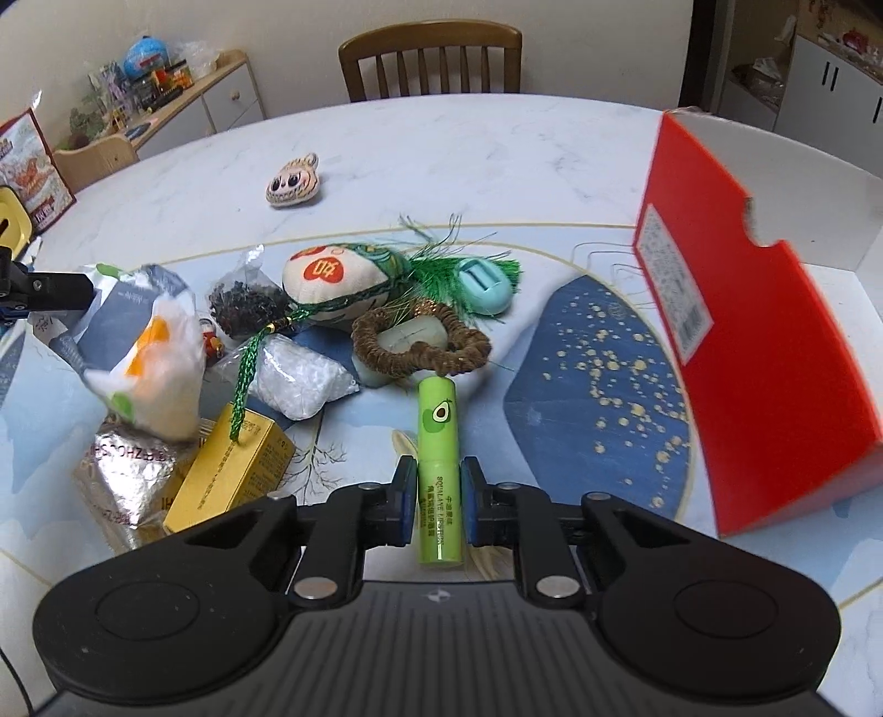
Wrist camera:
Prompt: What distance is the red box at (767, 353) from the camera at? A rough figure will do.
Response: 13 cm

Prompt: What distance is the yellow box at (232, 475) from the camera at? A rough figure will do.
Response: 16 cm

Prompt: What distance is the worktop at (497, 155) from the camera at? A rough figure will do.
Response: 35 cm

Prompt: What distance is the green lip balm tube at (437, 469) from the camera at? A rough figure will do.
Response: 13 cm

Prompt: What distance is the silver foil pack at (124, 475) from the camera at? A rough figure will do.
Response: 15 cm

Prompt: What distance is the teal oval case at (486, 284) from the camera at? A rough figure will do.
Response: 24 cm

